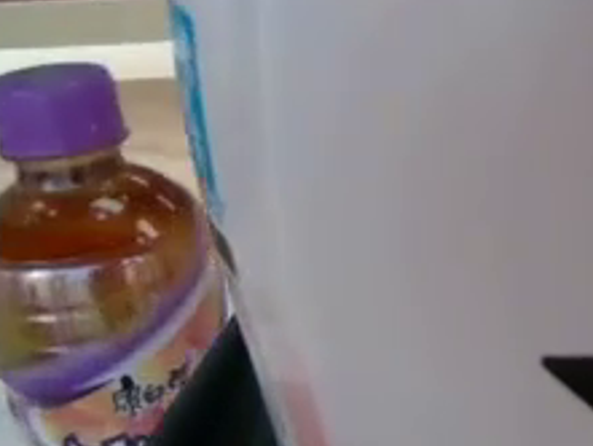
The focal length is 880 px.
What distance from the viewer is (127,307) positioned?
229 millimetres

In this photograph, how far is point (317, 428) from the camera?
68mm

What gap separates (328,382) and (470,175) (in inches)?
0.84

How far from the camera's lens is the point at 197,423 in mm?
93

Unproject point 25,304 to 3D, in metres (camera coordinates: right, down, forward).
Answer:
(-0.063, 0.020, 0.232)

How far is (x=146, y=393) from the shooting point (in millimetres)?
236

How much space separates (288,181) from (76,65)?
19.4cm

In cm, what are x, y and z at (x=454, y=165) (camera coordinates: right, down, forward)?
(0.9, -0.3, 5.1)

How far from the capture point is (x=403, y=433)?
0.206ft

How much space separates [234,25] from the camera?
5.7 cm

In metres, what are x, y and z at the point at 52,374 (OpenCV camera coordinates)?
(-0.058, 0.038, 0.233)

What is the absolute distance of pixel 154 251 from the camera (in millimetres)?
232

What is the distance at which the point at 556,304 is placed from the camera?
0.053m

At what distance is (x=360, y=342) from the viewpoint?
6.1cm

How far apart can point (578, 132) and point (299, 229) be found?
2.0 centimetres

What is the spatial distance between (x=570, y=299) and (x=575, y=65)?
0.049ft
